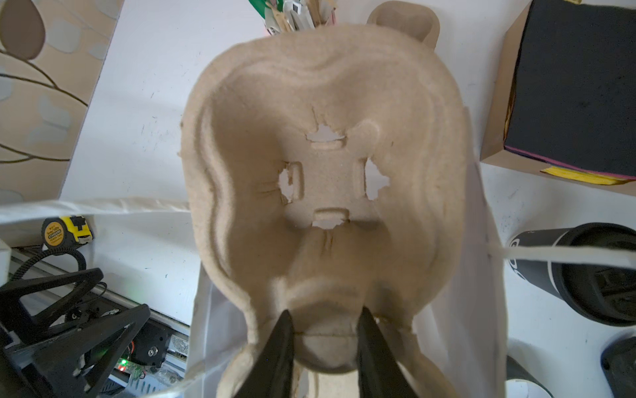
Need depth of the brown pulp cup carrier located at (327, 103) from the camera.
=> 8.8 cm.
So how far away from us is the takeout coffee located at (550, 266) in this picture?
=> 23.1 cm.
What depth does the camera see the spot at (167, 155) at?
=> 43.0 cm.
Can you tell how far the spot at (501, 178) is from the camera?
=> 33.4 cm.
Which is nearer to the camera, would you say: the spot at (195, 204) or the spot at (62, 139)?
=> The spot at (195, 204).
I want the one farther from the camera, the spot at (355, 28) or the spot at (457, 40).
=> The spot at (457, 40).
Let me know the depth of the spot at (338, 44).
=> 7.1 cm.
